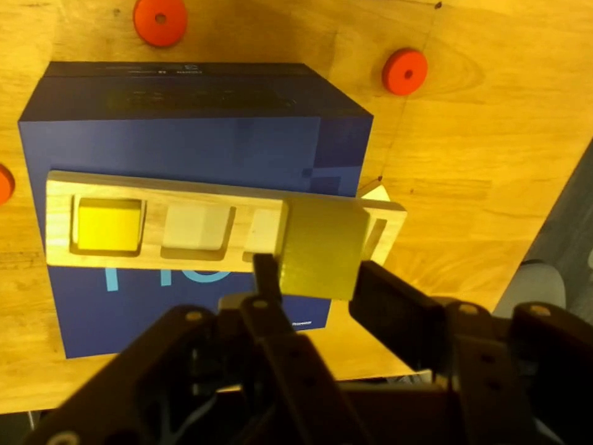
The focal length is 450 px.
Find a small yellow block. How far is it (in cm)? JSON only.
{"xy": [109, 217], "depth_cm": 24.2}
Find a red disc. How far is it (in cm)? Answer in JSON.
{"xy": [405, 68], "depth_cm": 36.9}
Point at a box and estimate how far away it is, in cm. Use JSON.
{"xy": [232, 124], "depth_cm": 24.5}
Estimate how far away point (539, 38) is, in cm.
39.1
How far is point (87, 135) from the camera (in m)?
0.231
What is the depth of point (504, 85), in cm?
41.0
